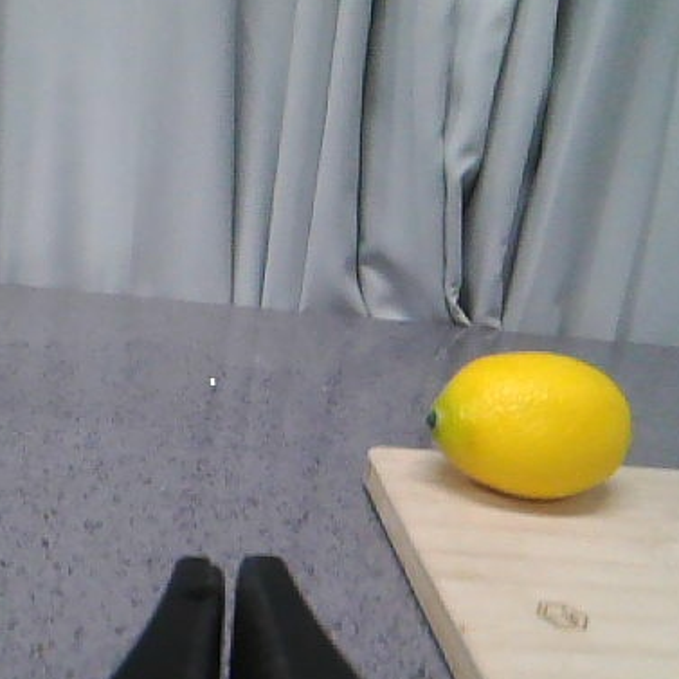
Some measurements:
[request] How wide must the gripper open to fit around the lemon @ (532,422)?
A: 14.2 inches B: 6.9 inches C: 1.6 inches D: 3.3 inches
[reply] D
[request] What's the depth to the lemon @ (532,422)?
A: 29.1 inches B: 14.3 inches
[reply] B
